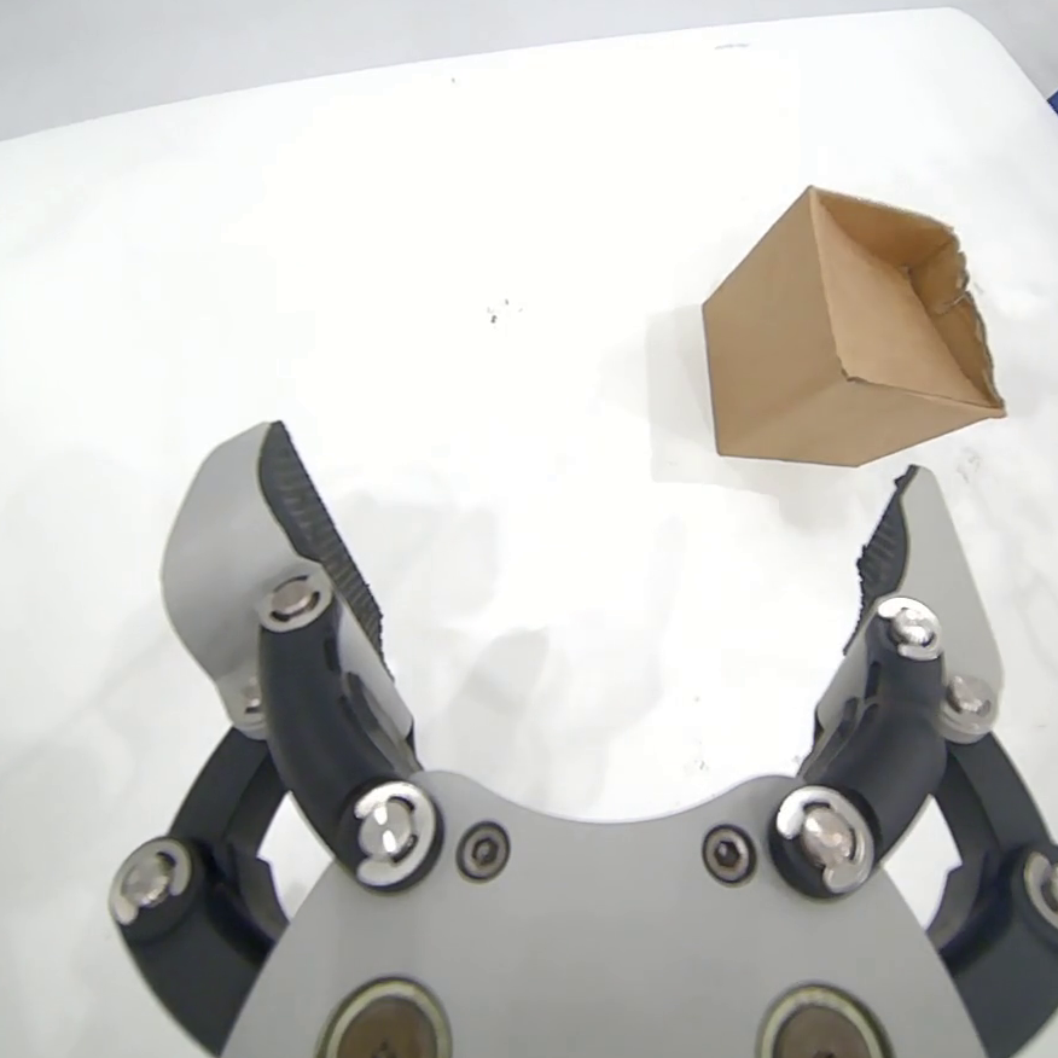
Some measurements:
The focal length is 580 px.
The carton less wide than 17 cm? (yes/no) Yes.
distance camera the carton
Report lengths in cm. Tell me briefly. Maybe 19.4 cm.
